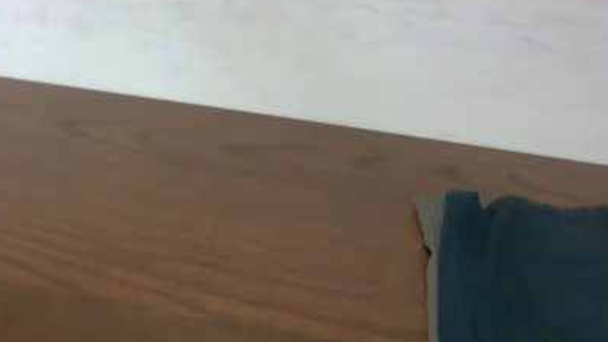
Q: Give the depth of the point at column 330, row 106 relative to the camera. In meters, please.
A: 0.598 meters.
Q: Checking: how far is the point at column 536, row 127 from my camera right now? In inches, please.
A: 22.8 inches.
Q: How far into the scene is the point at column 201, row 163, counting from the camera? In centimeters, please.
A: 49.7 centimeters.
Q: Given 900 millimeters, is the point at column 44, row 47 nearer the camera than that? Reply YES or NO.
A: YES.
